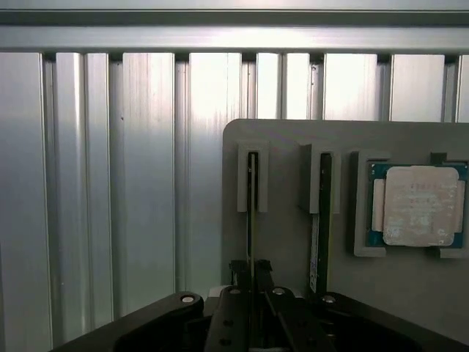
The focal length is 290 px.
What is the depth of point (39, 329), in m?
0.174
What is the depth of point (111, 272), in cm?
17.1
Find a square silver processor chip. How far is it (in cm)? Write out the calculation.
Position in the image: (421, 193)
Endpoints: (419, 245), (422, 165)
Apparent span = √((422 − 419)² + (245 − 165)²) = 80 px
True span ≈ 4.1 cm
Distance = focal length × true span / apparent span = 290 × 4.1 / 80 = 14.9 cm
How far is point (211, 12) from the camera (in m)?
0.159
